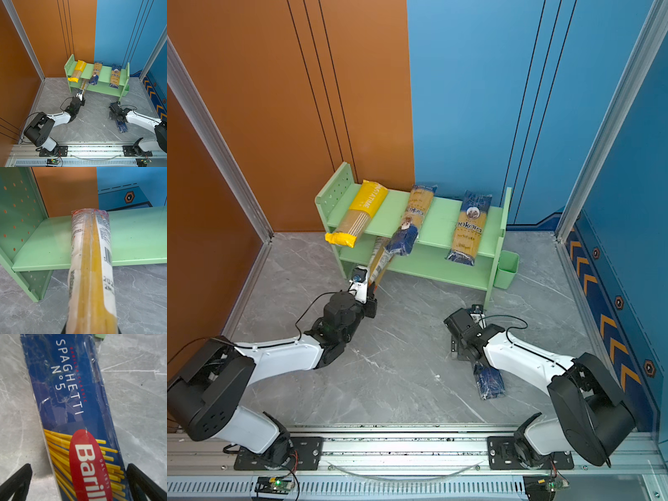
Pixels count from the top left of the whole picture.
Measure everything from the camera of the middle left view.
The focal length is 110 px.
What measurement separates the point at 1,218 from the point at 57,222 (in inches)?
5.21

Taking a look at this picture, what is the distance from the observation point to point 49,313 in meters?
0.257

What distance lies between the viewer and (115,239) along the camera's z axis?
8.41 inches

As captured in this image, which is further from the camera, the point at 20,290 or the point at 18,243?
the point at 20,290

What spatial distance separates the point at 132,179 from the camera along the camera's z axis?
0.406m

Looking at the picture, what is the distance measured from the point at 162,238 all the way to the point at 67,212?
1.127 feet

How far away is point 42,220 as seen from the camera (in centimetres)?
33.5

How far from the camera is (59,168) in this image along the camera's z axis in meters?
0.353

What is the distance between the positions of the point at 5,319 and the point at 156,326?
33.2 centimetres

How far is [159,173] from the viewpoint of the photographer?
41.0 centimetres

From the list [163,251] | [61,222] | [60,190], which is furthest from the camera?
[60,190]

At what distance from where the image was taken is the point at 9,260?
0.196 m

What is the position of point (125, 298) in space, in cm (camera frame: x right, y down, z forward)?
(10.0, 10.6, 25.0)

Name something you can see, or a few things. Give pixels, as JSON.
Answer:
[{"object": "red-ended clear pack", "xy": [91, 265]}]

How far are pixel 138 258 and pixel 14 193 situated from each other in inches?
10.60

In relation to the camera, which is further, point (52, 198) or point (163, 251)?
point (52, 198)

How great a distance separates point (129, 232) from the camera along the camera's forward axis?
22.4 centimetres

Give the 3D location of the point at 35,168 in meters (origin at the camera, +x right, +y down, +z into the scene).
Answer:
(-0.144, -0.236, 0.345)
